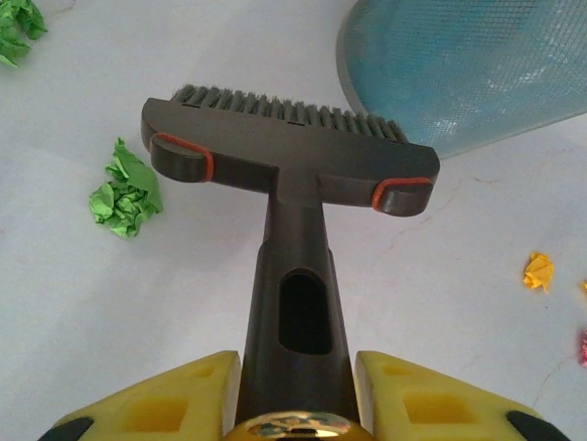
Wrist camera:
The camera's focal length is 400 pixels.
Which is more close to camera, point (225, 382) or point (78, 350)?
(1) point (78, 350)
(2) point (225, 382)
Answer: 2
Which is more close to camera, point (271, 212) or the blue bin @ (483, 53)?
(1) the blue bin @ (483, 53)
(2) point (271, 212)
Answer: 2
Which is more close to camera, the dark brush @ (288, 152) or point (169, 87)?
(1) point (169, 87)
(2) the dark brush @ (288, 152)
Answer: 2
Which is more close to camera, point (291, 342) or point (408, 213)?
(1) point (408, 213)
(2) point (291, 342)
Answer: 2
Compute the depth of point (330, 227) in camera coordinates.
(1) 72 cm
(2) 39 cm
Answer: 2
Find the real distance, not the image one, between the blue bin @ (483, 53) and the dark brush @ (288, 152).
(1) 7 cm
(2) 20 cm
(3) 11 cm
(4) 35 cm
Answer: 2
